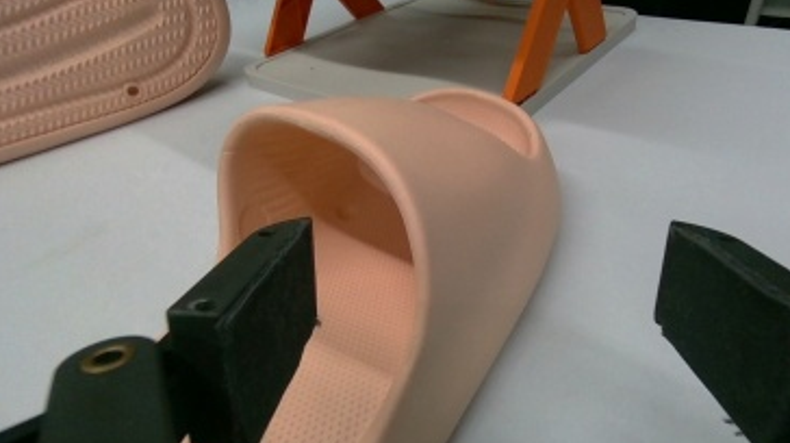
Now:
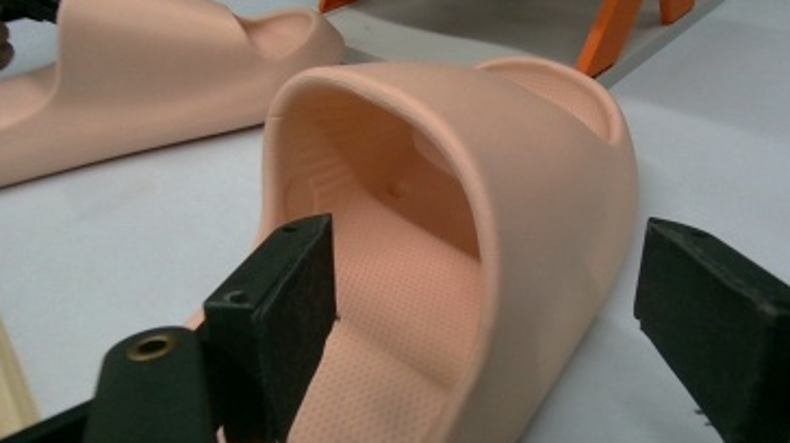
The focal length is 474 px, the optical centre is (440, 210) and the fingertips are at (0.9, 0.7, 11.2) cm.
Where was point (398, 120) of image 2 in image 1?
[341, 149]
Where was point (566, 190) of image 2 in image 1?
[488, 197]
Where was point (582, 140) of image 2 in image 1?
[504, 156]
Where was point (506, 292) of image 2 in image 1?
[437, 285]
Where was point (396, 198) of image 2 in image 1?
[344, 220]
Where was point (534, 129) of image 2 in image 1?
[457, 146]
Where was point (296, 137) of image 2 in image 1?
[248, 170]
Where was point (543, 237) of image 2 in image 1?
[469, 239]
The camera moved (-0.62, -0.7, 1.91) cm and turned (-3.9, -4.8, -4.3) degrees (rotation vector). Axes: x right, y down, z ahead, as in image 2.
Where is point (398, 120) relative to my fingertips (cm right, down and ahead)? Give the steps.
Same point in image 1: (341, 149)
Lens distortion: small
With the camera's turn undone = (341, 149) rotated by (3.9, 4.8, 4.3) degrees = (387, 111)
Shift in x = 387 - 398 = -11 px
Pixels from centre = 387 - 440 = -53 px
Depth = (focal length * move right - pixels from centre * move ahead) / shift = (474 * (-0.62) - (-53) * 1.91) / (-11) = (-293.88 - (-101.23)) / (-11) = -192.65 / (-11) = 17.5 cm
Right of the camera = (x - centre x) * depth / focal length = (398 - 440) * 17.5 / 474 = -1.6 cm
Down from the camera = (y - centre y) * depth / focal length = (120 - 210) * 17.5 / 474 = -3.3 cm
Offset = (right, down, depth) - fingertips = (-1.6, -3.3, 17.5) - (0.9, 0.7, 11.2) = (-2.5, -4.0, 6.3) cm
If I closed now, would that point be between the fingertips? no
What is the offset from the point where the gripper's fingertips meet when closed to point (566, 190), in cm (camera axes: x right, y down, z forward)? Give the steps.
Same point in image 1: (488, 197)
Lens distortion: small
With the camera's turn undone = (488, 197) rotated by (3.9, 4.8, 4.3) degrees = (531, 169)
Shift in x = 531 - 566 = -35 px
Pixels from centre = 531 - 440 = 91 px
Depth = (focal length * move right - pixels from centre * move ahead) / shift = (474 * (-0.62) - 91 * 1.91) / (-35) = (-293.88 - 173.81) / (-35) = -467.69 / (-35) = 13.4 cm
Right of the camera = (x - centre x) * depth / focal length = (566 - 440) * 13.4 / 474 = 3.6 cm
Down from the camera = (y - centre y) * depth / focal length = (190 - 210) * 13.4 / 474 = -0.6 cm
Offset = (right, down, depth) - fingertips = (3.6, -0.6, 13.4) - (0.9, 0.7, 11.2) = (2.7, -1.3, 2.2) cm
If I closed now, would that point be between the fingertips? no
